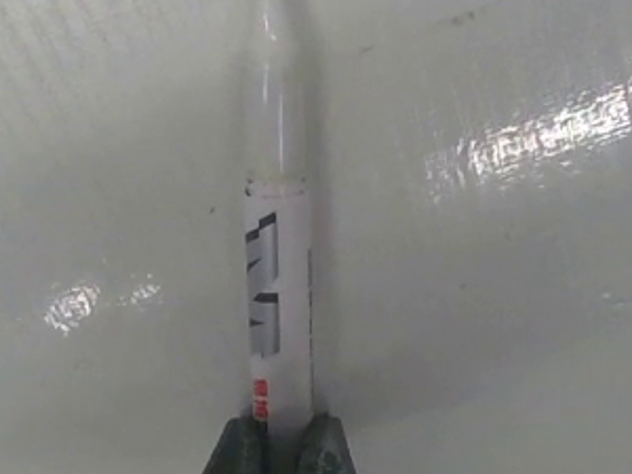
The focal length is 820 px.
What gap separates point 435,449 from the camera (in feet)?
0.493

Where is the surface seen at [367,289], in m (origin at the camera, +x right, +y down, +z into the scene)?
(0.009, 0.009, 0.136)

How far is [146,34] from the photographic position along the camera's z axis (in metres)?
0.118

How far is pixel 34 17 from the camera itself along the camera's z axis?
4.61 inches

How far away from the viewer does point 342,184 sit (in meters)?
0.128

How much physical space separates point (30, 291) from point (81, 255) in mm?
11

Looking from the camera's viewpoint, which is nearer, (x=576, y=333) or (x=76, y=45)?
(x=76, y=45)

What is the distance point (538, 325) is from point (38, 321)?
85 mm

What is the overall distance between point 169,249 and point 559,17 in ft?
0.224

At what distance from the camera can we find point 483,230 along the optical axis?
0.131 m

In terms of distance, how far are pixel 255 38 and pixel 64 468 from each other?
8.8 centimetres

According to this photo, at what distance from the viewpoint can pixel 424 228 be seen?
5.15 inches

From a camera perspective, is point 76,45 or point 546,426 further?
point 546,426

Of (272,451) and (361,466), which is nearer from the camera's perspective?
(272,451)

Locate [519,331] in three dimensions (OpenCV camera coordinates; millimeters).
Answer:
(35, 16, 139)

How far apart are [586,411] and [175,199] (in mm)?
83

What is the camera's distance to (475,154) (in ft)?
0.412

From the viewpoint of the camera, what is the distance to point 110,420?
0.147 m

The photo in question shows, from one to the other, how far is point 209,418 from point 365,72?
6.8 cm

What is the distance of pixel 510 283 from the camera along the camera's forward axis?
5.32 inches

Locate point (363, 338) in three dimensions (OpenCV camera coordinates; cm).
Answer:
(0.8, 1.7, 13.9)
